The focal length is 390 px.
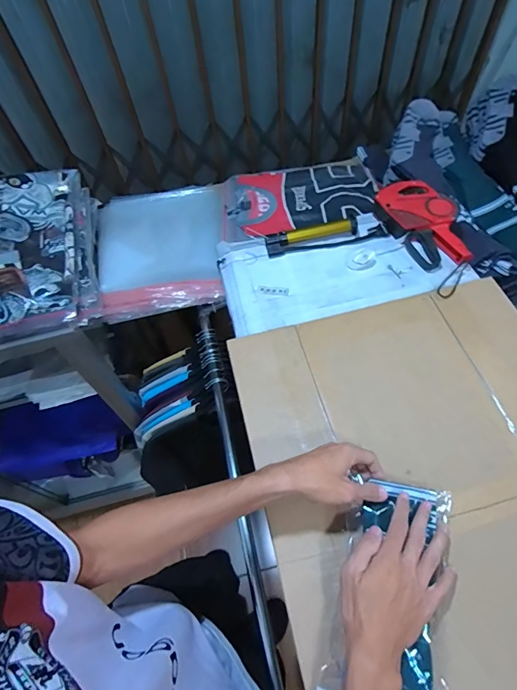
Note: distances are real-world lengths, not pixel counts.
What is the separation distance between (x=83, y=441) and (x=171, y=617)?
0.687 meters

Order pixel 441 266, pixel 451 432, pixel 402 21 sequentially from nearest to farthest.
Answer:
1. pixel 451 432
2. pixel 441 266
3. pixel 402 21

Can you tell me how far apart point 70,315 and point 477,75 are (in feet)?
6.579

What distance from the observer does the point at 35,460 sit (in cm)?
104.7

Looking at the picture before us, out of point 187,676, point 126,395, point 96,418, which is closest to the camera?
point 187,676

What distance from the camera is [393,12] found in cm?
153.8

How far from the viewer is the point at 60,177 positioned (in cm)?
80.3

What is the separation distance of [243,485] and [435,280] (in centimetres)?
54.0

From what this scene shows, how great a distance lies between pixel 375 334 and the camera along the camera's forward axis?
70.8 cm

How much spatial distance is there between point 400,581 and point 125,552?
305 millimetres

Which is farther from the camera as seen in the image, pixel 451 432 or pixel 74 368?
pixel 74 368

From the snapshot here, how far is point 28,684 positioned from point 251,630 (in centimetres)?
46.8

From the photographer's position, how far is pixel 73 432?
107.9cm

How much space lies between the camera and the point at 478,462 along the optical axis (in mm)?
574

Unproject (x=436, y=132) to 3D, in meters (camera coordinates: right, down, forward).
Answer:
(0.458, -0.546, 1.010)

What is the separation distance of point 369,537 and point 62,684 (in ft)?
1.093

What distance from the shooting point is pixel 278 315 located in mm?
746

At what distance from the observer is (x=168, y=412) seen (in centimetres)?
94.2

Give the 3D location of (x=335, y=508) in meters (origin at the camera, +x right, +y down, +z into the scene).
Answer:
(0.107, 0.224, 0.539)

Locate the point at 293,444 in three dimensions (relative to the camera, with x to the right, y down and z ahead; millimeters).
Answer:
(52, 150, 591)

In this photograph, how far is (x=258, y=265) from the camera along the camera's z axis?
0.803m

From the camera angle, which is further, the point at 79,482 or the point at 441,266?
the point at 79,482

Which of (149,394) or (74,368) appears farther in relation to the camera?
(149,394)
